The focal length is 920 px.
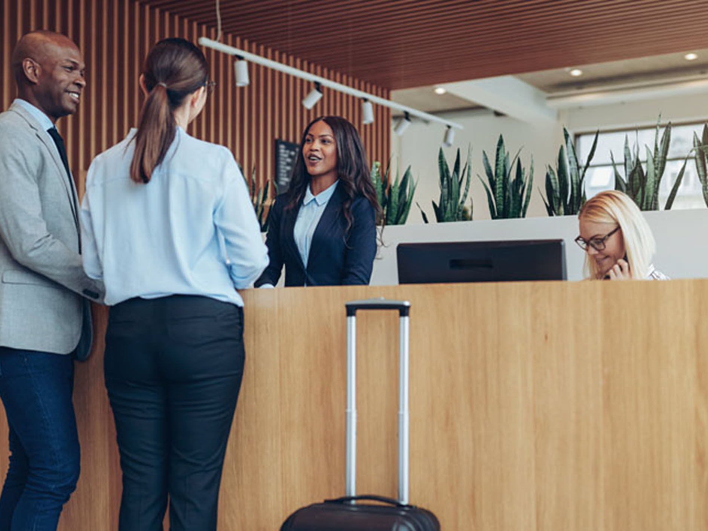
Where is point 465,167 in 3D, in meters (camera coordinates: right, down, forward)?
(0.50, -0.44, 4.11)

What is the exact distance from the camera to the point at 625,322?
1.83 meters

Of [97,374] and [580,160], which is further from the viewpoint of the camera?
[580,160]

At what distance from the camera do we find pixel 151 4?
22.1ft

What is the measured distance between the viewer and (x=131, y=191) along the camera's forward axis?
6.33 feet

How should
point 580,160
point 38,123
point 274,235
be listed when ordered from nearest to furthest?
point 38,123, point 274,235, point 580,160

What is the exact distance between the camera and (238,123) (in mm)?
7514

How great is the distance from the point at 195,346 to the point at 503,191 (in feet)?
7.80

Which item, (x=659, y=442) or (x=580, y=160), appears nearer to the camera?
(x=659, y=442)

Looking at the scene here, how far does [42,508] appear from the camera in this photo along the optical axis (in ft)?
6.81

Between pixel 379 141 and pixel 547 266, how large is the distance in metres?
7.32

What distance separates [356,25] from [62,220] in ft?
17.5

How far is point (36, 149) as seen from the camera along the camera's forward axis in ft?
6.81

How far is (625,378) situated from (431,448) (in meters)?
0.44

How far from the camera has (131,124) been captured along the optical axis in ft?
21.9

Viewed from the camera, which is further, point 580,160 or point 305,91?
point 580,160

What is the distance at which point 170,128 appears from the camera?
6.34ft

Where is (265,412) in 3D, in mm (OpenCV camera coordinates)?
(-209, 346, 2164)

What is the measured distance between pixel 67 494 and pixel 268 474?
469 mm

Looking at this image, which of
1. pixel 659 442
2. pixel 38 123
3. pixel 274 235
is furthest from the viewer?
pixel 274 235

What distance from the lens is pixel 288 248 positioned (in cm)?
283

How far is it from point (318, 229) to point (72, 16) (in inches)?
166

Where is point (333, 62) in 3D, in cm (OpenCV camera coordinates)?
(-19, -183, 827)
